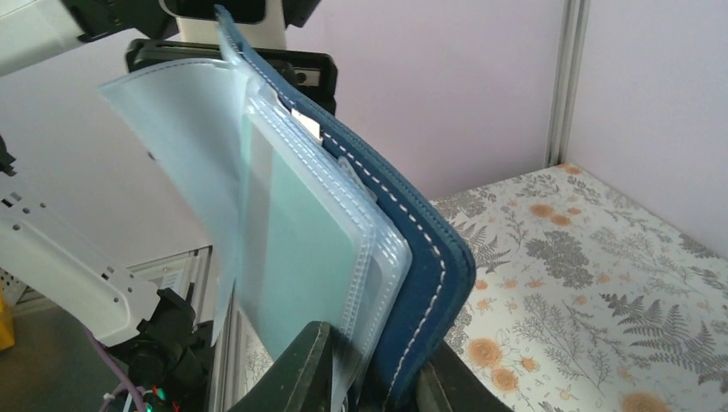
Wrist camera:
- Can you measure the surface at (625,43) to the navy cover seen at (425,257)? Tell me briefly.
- About 719 mm.
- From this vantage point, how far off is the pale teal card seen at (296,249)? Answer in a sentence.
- Its depth is about 98 mm.
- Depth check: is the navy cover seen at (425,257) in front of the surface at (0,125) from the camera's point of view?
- Yes
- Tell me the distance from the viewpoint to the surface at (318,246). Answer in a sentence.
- It's about 89 mm away.
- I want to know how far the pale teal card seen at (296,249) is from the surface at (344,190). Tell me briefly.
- roughly 30 mm
